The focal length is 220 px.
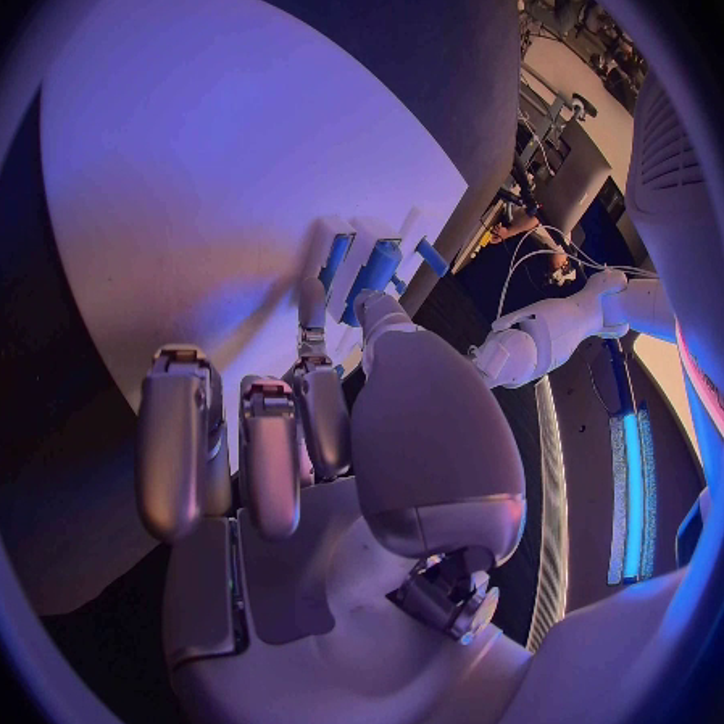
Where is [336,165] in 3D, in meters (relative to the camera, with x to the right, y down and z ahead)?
(-0.011, -0.076, 0.087)

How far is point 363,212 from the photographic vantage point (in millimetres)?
129

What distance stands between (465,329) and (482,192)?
1.875 m

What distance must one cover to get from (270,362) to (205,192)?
4.87 inches

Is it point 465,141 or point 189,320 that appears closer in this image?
point 189,320

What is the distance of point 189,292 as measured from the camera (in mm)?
69

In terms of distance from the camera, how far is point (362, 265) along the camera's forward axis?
0.137 metres

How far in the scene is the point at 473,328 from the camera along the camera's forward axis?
2.189 meters

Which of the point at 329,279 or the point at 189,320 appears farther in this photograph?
the point at 329,279

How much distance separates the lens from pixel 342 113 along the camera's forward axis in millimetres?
69

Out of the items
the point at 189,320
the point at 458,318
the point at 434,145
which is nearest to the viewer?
the point at 189,320

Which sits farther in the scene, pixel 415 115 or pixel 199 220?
pixel 415 115

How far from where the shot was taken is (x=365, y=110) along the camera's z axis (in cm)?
7.4

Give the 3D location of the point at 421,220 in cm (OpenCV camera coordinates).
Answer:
(6.3, -11.6, 20.1)

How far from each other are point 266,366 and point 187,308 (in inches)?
3.72

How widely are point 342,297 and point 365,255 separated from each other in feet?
0.104

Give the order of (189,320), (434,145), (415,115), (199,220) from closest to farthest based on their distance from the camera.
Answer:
1. (199,220)
2. (189,320)
3. (415,115)
4. (434,145)

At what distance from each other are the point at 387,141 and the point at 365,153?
0.018 metres

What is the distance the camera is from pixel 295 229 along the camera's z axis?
97 mm

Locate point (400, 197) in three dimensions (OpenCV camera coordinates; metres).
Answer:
(0.032, -0.103, 0.150)

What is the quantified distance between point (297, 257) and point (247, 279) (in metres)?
0.031

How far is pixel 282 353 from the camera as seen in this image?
174 mm

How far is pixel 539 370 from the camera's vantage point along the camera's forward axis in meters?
0.333
